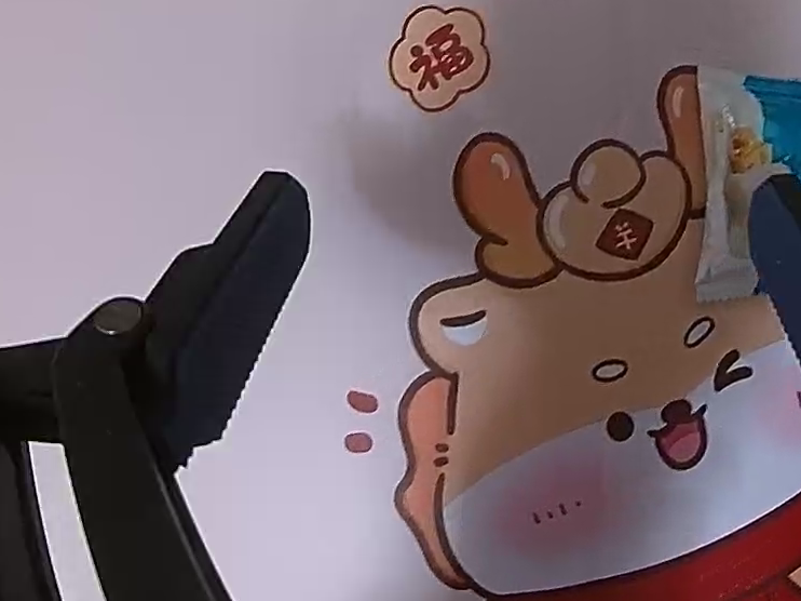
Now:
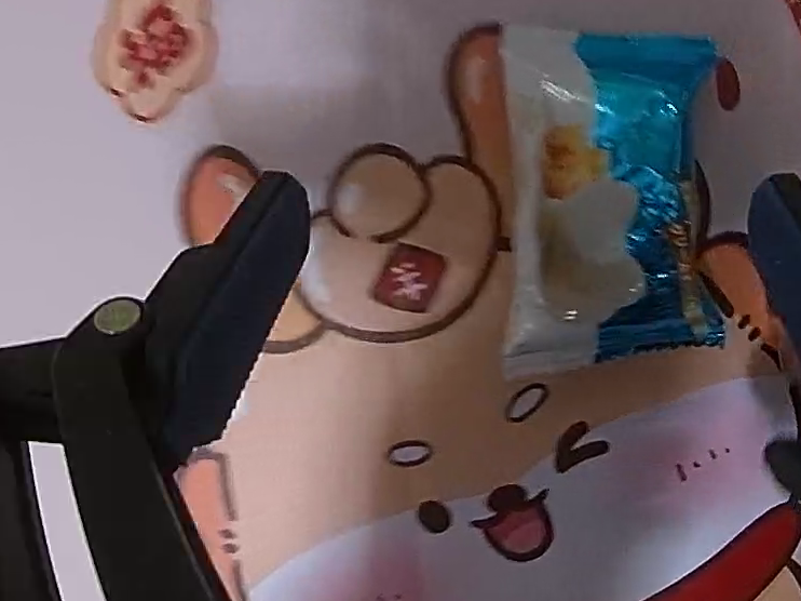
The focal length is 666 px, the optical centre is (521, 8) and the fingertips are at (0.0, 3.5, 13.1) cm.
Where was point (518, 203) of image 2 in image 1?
[710, 179]
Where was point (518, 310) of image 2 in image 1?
[708, 255]
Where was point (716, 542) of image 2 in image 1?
out of view
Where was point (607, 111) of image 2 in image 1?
[768, 123]
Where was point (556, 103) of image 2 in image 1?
[736, 115]
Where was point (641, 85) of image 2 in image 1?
[789, 108]
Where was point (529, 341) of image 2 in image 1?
[714, 272]
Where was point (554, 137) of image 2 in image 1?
[737, 135]
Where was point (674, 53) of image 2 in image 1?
out of view
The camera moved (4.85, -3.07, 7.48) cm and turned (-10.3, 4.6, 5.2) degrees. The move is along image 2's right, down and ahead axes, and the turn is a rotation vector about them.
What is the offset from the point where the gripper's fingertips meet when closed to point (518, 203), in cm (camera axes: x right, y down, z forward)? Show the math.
Same point in image 1: (710, 179)
Lens distortion: small
Without the rotation = (710, 179) rotated by (10.3, -4.6, -5.2) degrees = (658, 39)
Shift in y = 39 - 203 = -164 px
Pixels from centre = 39 - 8 = 31 px
Depth = (focal length * move down - pixels from centre * move ahead) / shift = (666 * (-3.07) - 31 * 7.48) / (-164) = (-2044.62 - 231.88) / (-164) = -2276.5 / (-164) = 13.9 cm
Right of the camera: about -0.1 cm
Down from the camera: about 4.2 cm
Offset = (right, down, depth) - fingertips = (-0.1, 4.2, 13.9) - (0.0, 3.5, 13.1) = (-0.1, 0.7, 0.8) cm
Would closing now pinch that exact spot? maybe
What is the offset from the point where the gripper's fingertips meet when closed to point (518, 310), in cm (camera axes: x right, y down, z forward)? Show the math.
Same point in image 1: (708, 255)
Lens distortion: noticeable, but triangulation still works here
Without the rotation = (708, 255) rotated by (10.3, -4.6, -5.2) degrees = (659, 109)
Shift in y = 109 - 310 = -201 px
Pixels from centre = 109 - 8 = 101 px
Depth = (focal length * move down - pixels from centre * move ahead) / shift = (666 * (-3.07) - 101 * 7.48) / (-201) = (-2044.62 - 755.48) / (-201) = -2800.1 / (-201) = 13.9 cm
Right of the camera: about -0.1 cm
Down from the camera: about 6.8 cm
Offset = (right, down, depth) - fingertips = (-0.1, 6.8, 13.9) - (0.0, 3.5, 13.1) = (-0.1, 3.3, 0.8) cm
Would closing now pinch that exact spot? no
